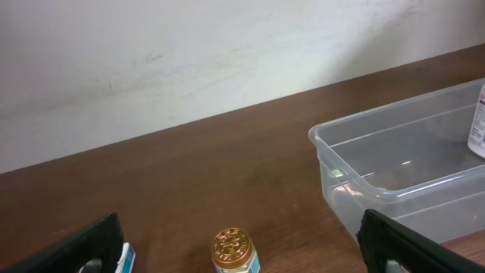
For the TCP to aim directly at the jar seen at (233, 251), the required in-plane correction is 0.9 cm to the left and 11.7 cm down.
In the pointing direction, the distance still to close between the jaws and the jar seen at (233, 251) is 8.2 cm.
